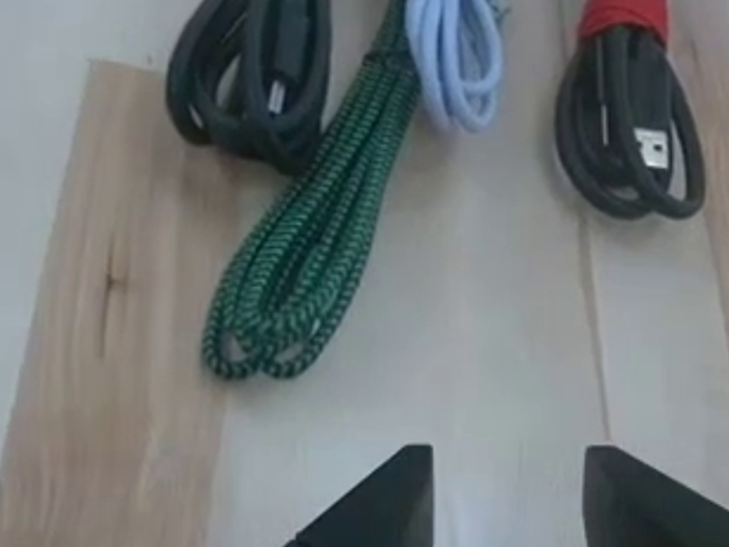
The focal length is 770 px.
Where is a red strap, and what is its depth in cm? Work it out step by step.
Location: (628, 3)
Edge pixels: (588, 5), (669, 7)
Apparent size = √((669 − 588)² + (7 − 5)²) = 81 px
Physical size ≈ 2.5 cm
Distance from the camera = focal length × physical size / apparent size = 770 × 2.5 / 81 = 23.8 cm
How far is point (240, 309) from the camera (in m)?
0.156
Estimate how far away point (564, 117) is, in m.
0.222
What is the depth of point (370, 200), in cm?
17.3
